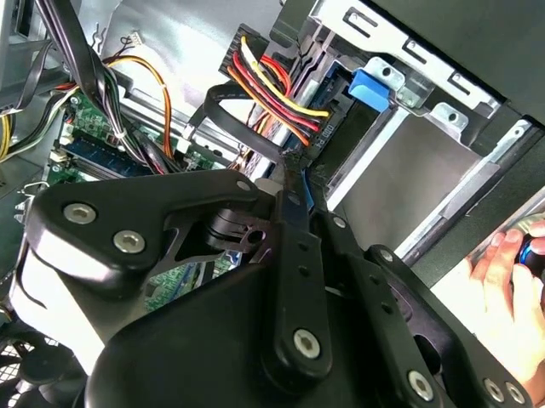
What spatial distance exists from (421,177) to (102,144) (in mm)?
260

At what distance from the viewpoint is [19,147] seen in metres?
0.29

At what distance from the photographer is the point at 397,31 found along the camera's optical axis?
0.384 feet

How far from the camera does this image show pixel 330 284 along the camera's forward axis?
102 millimetres

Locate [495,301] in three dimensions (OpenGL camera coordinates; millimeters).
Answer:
(239, -106, -356)

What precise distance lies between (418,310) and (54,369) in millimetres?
344

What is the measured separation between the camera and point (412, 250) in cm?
16.5

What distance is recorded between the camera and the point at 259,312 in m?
0.07

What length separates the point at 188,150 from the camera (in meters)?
0.31

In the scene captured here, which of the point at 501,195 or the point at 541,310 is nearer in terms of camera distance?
the point at 501,195

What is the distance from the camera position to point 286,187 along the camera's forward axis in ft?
0.41

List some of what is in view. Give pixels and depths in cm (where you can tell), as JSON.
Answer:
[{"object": "black plug", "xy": [317, 138], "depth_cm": 14.4}, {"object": "flat black disk wire", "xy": [243, 127]}]

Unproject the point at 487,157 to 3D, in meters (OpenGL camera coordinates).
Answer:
(0.092, 0.019, -0.142)

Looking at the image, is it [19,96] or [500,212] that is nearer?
[500,212]

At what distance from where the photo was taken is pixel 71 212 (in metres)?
0.07

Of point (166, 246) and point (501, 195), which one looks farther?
point (501, 195)

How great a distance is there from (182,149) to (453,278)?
0.34m

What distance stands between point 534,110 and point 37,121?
0.35 m
